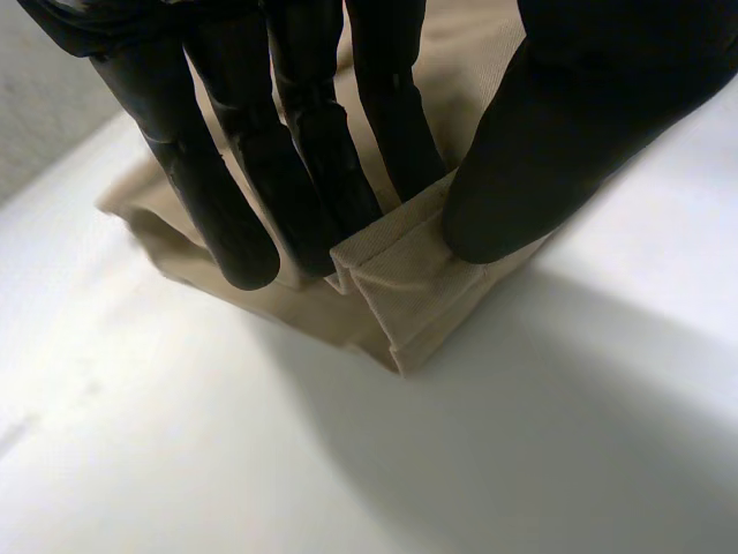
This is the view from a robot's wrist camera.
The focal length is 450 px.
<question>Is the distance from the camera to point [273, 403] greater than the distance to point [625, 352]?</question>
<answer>Yes</answer>
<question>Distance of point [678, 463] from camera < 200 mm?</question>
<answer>Yes</answer>
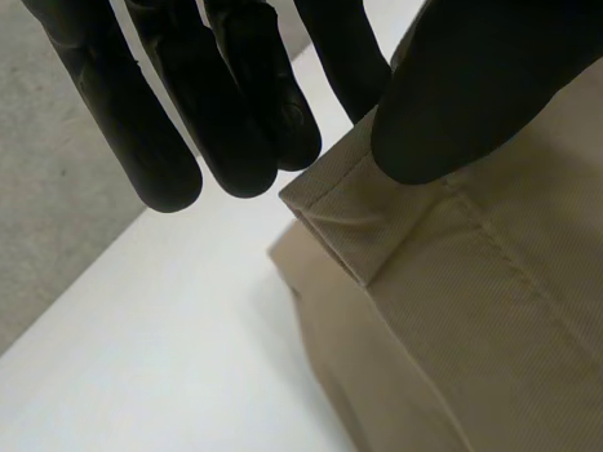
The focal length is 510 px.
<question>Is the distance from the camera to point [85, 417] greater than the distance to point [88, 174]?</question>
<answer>No</answer>
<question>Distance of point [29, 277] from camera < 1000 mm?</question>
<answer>Yes</answer>
